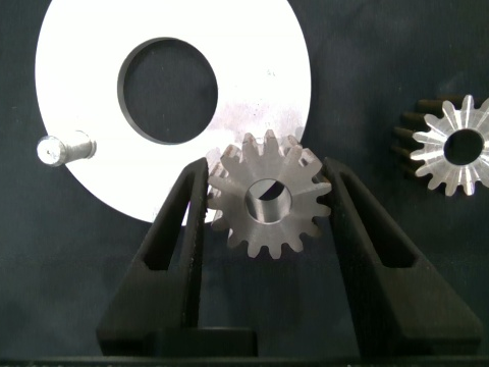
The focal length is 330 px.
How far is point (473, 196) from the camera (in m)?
0.16
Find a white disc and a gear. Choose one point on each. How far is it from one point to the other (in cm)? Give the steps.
White disc: pixel (243, 32), depth: about 15.0 cm
Gear: pixel (273, 218), depth: about 11.2 cm
Offset in the image plane: about 8.1 cm
Depth offset = 15.0 - 11.2 = 3.8 cm
Distance = sqrt(offset in the image plane^2 + depth offset^2) = sqrt(8.1^2 + 3.8^2) = 8.9 cm
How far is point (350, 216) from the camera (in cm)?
9.1
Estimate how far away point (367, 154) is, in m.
0.16
